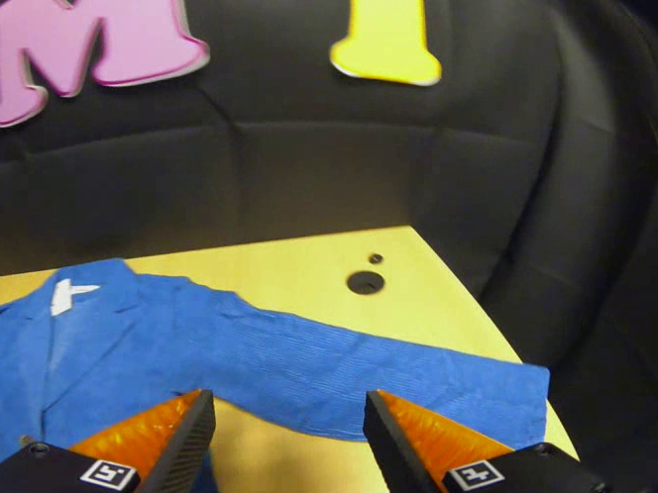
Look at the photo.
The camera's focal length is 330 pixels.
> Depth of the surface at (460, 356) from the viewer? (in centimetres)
About 32.2cm from the camera.
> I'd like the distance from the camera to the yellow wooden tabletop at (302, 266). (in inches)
I'd say 19.5in.
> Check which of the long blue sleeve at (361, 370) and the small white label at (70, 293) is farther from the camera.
The farther one is the small white label.
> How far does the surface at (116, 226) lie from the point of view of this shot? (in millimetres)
It's about 451mm away.
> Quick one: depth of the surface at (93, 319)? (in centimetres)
It's roughly 33.9cm from the lens.
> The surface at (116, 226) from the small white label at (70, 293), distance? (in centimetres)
~15.5cm
